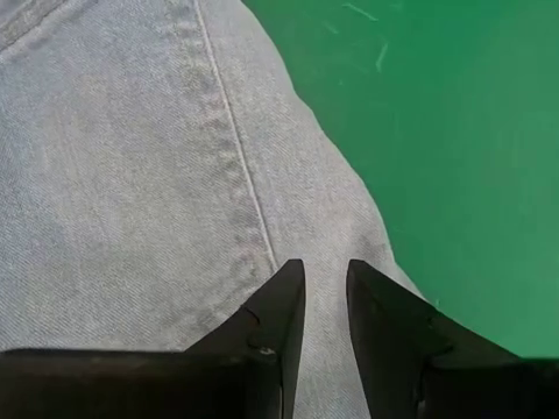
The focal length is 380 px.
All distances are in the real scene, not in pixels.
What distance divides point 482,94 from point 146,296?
19.6cm

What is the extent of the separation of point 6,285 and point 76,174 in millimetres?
46

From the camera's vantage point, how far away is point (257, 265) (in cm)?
14.0

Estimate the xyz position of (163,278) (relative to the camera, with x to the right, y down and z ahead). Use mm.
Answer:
(-43, 25, 138)

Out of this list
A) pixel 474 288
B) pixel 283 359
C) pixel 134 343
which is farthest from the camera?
pixel 474 288

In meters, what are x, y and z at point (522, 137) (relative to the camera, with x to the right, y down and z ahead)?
(0.129, -0.038, 0.199)

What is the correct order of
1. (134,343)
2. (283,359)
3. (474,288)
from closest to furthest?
(283,359)
(134,343)
(474,288)

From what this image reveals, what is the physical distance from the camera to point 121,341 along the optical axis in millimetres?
131

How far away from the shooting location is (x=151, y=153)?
0.148 m

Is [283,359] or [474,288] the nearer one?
[283,359]

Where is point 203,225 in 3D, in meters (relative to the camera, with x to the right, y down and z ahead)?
(-0.029, 0.006, 0.143)

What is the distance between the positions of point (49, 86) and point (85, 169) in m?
0.041

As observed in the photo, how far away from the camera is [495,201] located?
0.616 feet

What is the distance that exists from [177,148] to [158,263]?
4.5 cm

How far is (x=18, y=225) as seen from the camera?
138 millimetres

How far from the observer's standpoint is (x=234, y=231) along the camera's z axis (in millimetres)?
143

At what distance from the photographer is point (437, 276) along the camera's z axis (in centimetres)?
17.8

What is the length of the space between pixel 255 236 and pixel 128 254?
0.154ft

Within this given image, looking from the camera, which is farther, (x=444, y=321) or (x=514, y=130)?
(x=514, y=130)

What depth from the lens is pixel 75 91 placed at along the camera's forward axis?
153 mm

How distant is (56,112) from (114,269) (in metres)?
0.069

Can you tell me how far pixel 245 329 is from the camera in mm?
65
